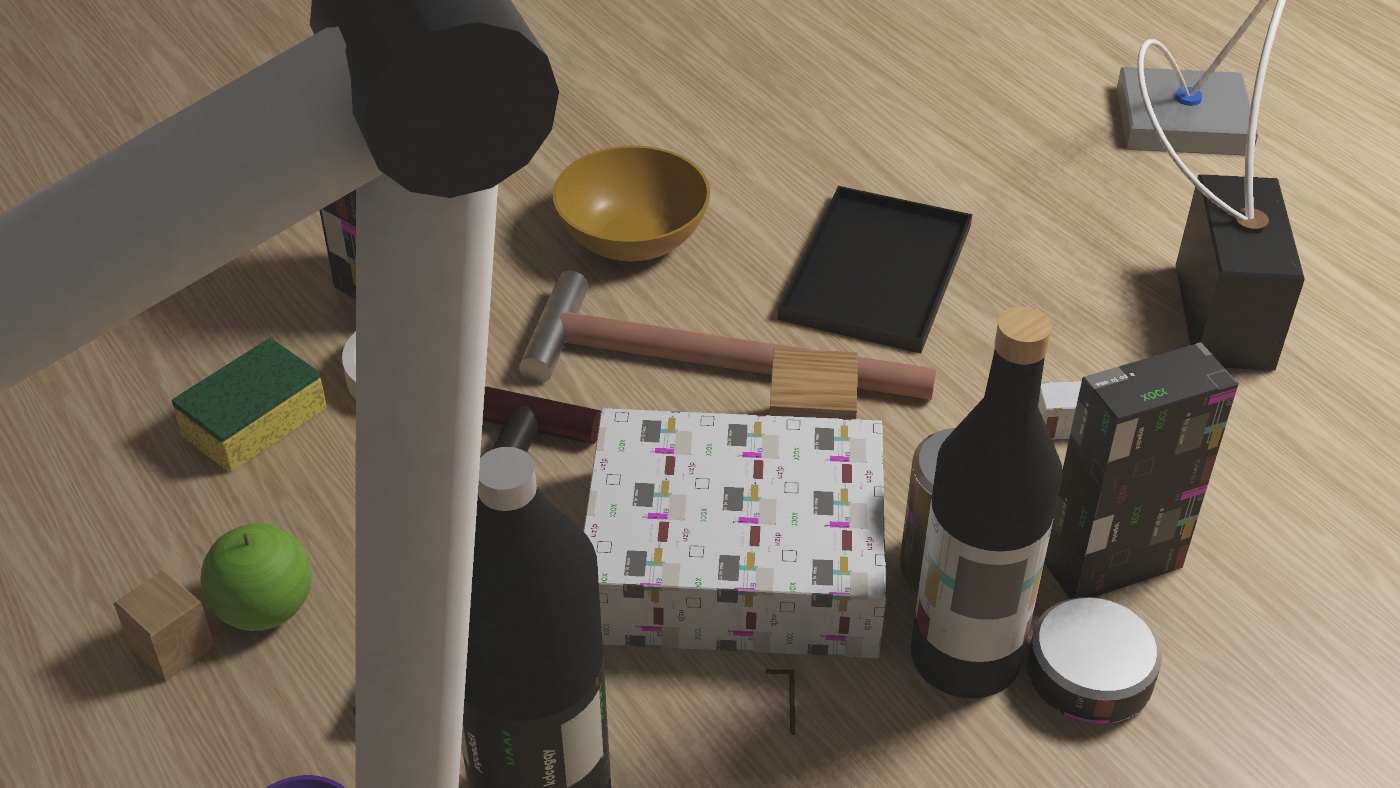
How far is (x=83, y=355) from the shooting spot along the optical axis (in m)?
1.387

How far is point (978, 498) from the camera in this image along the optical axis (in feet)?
3.339

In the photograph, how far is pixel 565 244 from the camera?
4.891 ft

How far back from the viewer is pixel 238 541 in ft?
3.789

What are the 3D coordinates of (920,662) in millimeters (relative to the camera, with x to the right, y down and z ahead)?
(148, 181, 1153)

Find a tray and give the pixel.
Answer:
(876, 269)

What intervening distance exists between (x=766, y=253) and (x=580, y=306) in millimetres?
177

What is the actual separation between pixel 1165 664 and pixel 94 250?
2.820ft

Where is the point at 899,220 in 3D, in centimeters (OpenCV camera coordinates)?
(17.6, -15.3, 151.1)

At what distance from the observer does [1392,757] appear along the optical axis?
43.80 inches

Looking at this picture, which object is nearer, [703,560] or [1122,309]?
[703,560]

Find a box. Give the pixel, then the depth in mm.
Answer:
[739, 532], 1163 mm

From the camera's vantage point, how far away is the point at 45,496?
50.23 inches

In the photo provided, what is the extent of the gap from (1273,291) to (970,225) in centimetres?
28.5

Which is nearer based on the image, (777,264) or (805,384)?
(805,384)

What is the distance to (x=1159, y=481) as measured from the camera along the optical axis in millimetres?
1141

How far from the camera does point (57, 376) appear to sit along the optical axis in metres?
1.370

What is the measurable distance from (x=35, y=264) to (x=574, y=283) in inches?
36.30

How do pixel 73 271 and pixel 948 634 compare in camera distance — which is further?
pixel 948 634
